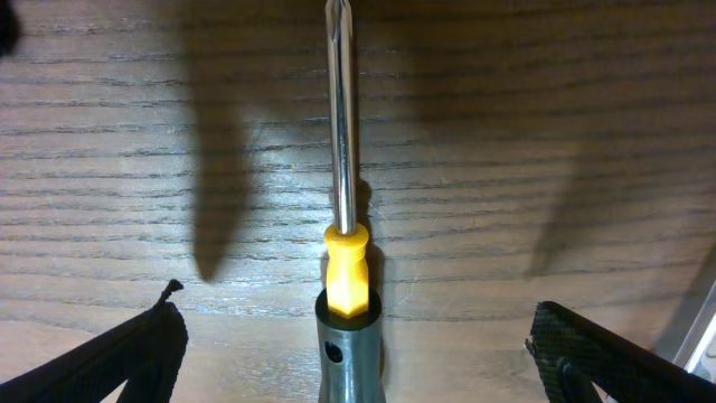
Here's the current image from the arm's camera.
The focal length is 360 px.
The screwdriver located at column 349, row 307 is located 0.9 cm from the end effector's fingertips.
